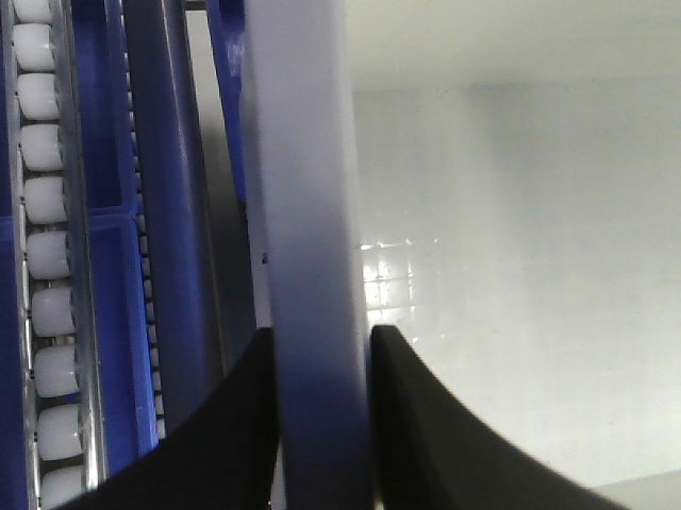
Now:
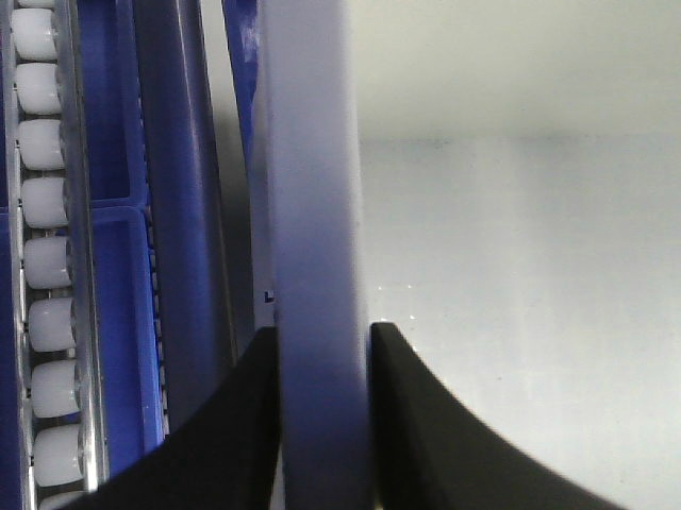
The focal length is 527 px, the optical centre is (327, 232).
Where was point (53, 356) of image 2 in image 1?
[54, 341]
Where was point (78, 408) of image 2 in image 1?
[77, 388]
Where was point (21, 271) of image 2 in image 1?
[24, 263]
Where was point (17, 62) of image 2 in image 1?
[18, 72]
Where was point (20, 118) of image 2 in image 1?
[22, 123]
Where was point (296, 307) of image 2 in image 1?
moved
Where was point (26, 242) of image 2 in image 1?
[28, 237]
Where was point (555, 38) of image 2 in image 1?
[499, 42]
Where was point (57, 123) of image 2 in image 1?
[56, 128]
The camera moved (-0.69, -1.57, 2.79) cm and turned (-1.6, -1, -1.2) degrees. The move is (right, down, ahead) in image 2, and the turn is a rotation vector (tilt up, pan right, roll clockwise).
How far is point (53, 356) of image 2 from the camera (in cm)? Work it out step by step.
Match in image 1: (54, 341)
Lens distortion: small
Without the rotation = (54, 341) rotated by (1.6, 1, 1.2) degrees = (65, 319)
Parallax in y = 319 - 356 = -37 px
Pixels from centre = 319 - 232 = 87 px
Depth = (focal length * move down - pixels from centre * move ahead) / parallax = (527 * (-1.57) - 87 * 2.79) / (-37) = (-827.39 - 242.73) / (-37) = -1070.12 / (-37) = 28.9 cm
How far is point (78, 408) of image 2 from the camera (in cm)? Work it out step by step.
Match in image 1: (77, 388)
Lens distortion: small
Without the rotation = (77, 388) rotated by (1.6, 1, 1.2) degrees = (87, 366)
Parallax in y = 366 - 408 = -42 px
Pixels from centre = 366 - 232 = 134 px
Depth = (focal length * move down - pixels from centre * move ahead) / parallax = (527 * (-1.57) - 134 * 2.79) / (-42) = (-827.39 - 373.86) / (-42) = -1201.25 / (-42) = 28.6 cm
